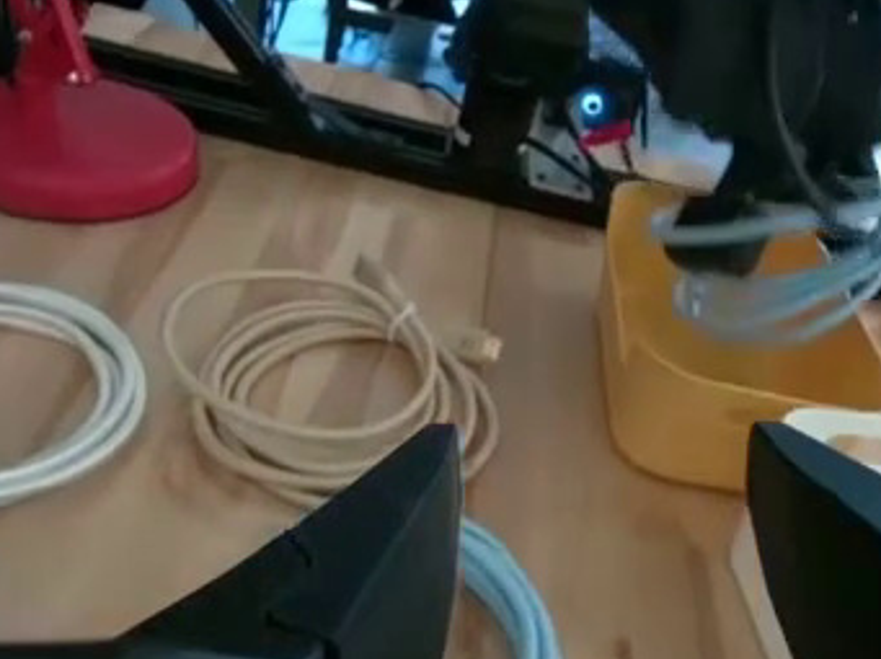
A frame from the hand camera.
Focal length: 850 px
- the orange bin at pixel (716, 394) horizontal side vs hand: right
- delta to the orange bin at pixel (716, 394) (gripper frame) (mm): right: 72 / down: 118 / forward: 275
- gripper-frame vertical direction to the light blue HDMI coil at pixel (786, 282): down
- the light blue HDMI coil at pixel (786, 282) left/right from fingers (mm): right: 115
